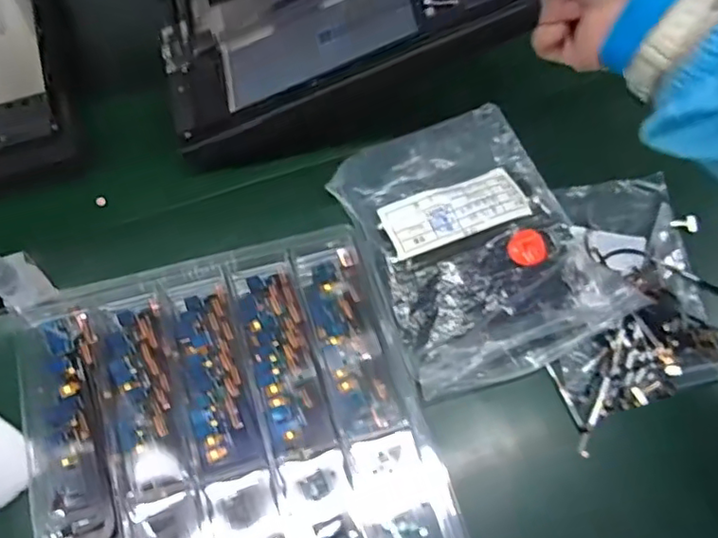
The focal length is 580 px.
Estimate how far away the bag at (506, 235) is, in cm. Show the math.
Edge pixels: (433, 125), (545, 367)
Actual size ≈ 17.3 cm
Size in the image = √((545 - 433)² + (367 - 125)²) = 267 px
Depth = focal length · actual size / size in the image = 580 · 17.3 / 267 = 37.6 cm
